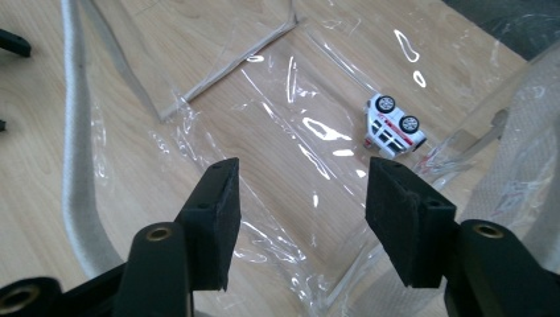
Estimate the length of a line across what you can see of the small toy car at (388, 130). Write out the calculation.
True size ~ 5.7 cm
Opposite edges: (365, 110), (412, 150)
Size in the image = sqrt((412 - 365)**2 + (150 - 110)**2) = 62 px
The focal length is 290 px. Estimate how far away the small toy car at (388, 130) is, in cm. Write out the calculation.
Depth = focal length * true size / size in the image = 290 * 5.7 / 62 = 26.7 cm
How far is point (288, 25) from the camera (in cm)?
33.2
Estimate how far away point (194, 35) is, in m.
0.329
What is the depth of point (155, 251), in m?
0.059
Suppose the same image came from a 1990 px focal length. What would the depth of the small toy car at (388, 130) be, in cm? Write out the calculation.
Depth = focal length * true size / size in the image = 1990 * 5.7 / 62 = 183.0 cm
